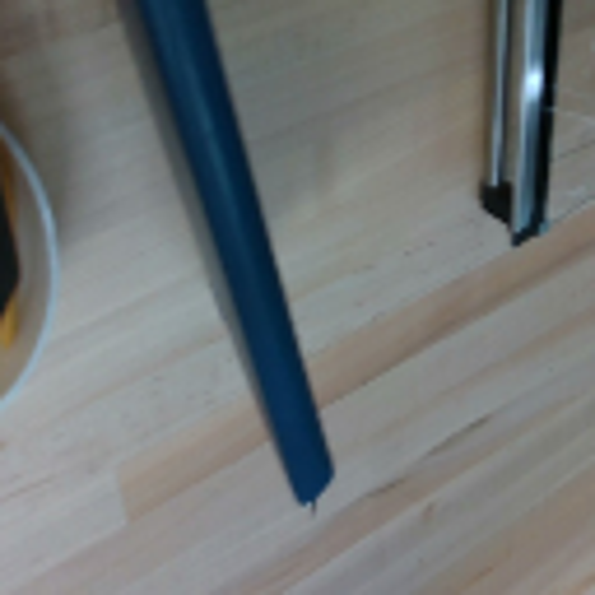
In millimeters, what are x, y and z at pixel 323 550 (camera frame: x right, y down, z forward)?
(20, 150, 453)

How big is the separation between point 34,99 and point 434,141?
24.2 centimetres

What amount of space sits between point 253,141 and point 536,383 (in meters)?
0.310

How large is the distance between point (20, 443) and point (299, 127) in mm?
211

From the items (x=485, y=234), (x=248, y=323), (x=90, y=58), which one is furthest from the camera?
(x=485, y=234)

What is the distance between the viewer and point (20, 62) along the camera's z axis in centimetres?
27.7

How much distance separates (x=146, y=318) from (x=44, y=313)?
0.233ft

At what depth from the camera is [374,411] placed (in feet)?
1.421

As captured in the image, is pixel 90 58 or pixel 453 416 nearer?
pixel 90 58

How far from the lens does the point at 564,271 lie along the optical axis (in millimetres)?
471

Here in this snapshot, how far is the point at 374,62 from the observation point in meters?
0.351

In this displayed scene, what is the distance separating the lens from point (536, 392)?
1.647 ft

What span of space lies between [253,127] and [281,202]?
3.9cm

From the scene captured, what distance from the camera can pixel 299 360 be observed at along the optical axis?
21.9 cm

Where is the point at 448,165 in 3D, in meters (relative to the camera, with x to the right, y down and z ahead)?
(0.103, -0.067, 0.395)

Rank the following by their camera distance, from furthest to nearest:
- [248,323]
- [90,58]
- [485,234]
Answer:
1. [485,234]
2. [90,58]
3. [248,323]

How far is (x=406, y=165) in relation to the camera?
381 mm

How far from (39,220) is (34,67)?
58 mm

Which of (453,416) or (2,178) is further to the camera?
(453,416)

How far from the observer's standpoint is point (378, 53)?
1.149 ft

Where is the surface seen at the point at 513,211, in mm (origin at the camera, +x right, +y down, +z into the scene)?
(143, -42, 384)

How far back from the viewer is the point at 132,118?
0.304m

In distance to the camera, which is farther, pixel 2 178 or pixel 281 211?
pixel 281 211
